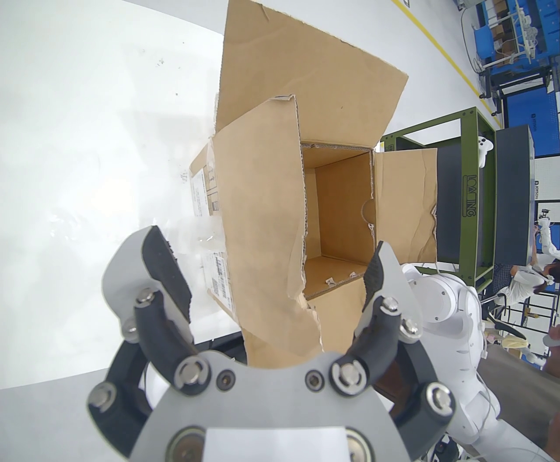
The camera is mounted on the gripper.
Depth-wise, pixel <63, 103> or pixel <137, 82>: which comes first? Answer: pixel <63, 103>
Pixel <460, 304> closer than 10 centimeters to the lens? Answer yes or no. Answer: no
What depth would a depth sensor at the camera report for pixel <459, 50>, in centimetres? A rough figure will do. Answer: 283 centimeters
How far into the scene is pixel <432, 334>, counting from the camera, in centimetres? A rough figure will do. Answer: 35 centimeters
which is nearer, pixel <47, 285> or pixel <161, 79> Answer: pixel <47, 285>
